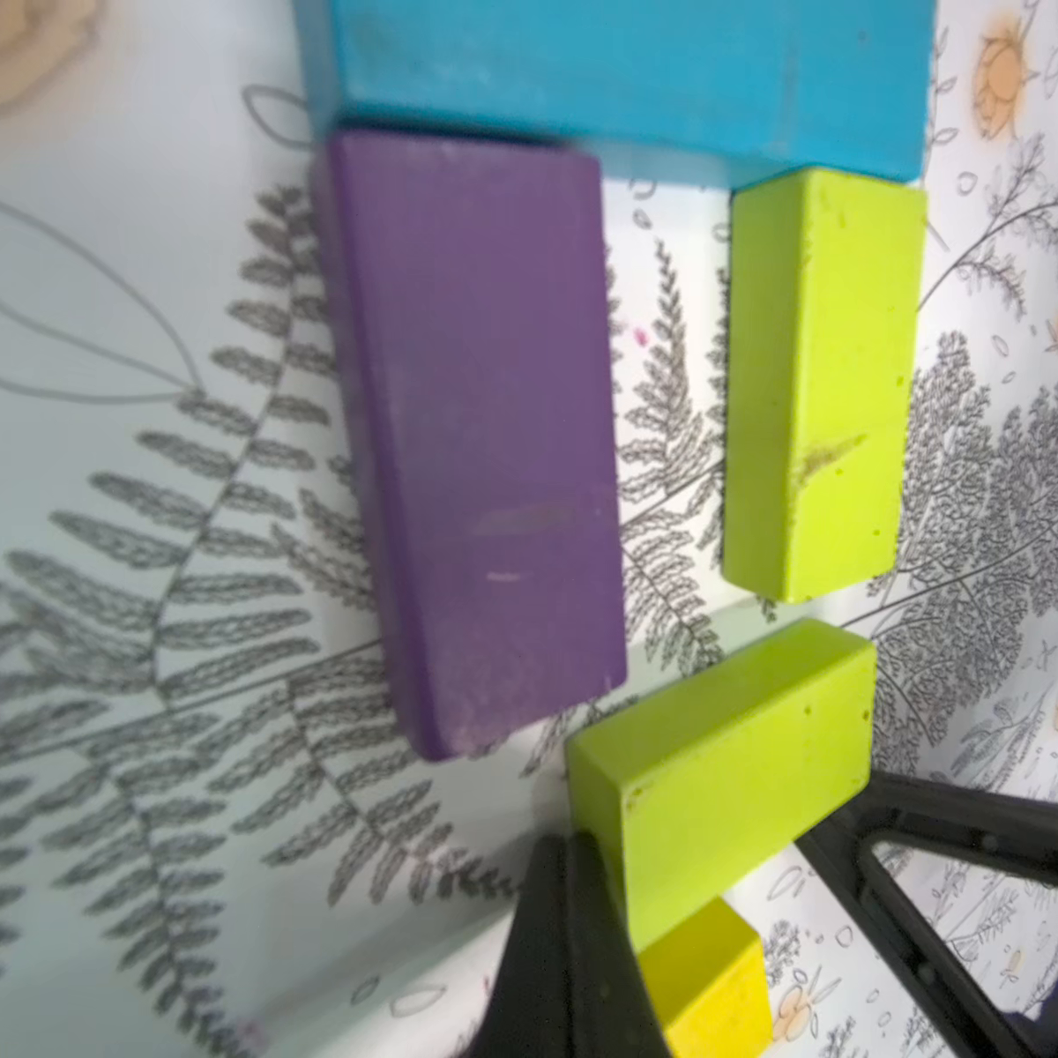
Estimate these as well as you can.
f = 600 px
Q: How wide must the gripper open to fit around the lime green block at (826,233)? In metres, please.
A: 0.031 metres.
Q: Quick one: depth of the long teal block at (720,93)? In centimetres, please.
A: 7.0 centimetres.
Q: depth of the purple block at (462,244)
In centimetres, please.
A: 5.8 centimetres.
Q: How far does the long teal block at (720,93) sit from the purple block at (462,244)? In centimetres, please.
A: 3.8 centimetres.
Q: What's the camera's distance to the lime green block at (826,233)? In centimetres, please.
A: 8.4 centimetres.
